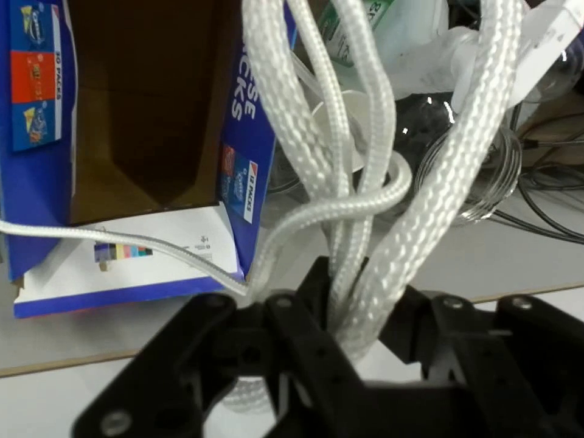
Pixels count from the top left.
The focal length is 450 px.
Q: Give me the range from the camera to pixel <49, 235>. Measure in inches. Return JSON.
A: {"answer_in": 10.7}
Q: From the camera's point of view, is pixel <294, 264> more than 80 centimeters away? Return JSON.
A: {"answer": false}
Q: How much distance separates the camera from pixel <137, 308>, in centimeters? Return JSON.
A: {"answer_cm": 37.7}
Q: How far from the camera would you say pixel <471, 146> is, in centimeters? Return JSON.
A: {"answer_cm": 13.2}
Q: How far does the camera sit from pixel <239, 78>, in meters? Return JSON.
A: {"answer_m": 0.324}
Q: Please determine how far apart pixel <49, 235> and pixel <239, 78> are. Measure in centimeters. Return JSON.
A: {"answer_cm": 16.9}
